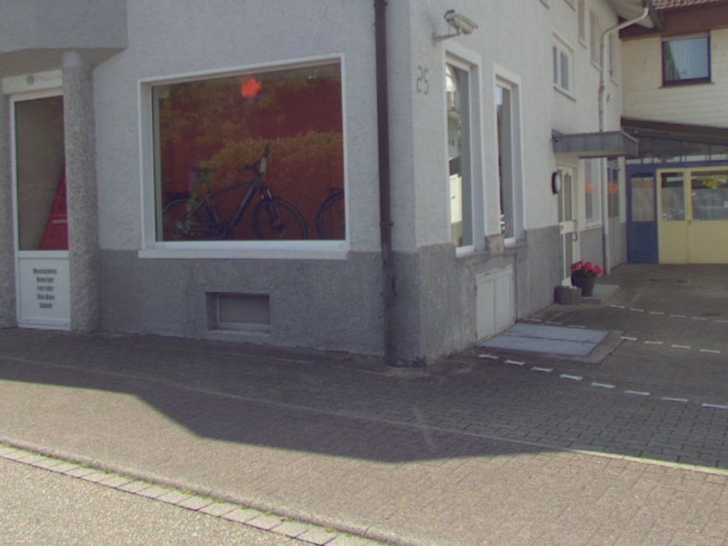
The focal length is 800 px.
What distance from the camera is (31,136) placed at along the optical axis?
9.68m

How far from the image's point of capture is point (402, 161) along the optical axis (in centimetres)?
743

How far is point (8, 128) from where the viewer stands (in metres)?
9.33

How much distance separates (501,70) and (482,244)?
2.27 m

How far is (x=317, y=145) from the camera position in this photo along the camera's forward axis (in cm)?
975

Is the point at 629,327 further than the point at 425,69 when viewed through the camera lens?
Yes

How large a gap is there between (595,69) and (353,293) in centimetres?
1124

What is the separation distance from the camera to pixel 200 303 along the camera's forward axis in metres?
8.44

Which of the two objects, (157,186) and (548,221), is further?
(548,221)

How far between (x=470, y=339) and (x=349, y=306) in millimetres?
1532

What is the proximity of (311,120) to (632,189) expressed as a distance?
44.8 ft

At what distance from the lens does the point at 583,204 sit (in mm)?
15449

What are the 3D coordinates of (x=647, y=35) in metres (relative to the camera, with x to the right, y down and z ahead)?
(7.06, -5.80, 20.27)

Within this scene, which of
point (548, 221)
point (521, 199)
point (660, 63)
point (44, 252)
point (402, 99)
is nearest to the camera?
point (402, 99)

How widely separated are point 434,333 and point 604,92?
1198 cm

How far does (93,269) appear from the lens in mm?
8924

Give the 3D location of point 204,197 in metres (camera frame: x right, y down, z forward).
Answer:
(-2.02, -0.92, 9.93)

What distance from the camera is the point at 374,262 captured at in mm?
7578

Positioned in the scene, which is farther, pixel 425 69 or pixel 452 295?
pixel 452 295

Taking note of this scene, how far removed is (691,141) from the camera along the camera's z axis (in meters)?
20.7

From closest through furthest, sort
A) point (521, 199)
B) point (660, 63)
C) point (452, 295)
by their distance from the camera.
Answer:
1. point (452, 295)
2. point (521, 199)
3. point (660, 63)

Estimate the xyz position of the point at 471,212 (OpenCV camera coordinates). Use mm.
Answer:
(1244, -688, 9415)

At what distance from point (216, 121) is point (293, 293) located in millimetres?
3045
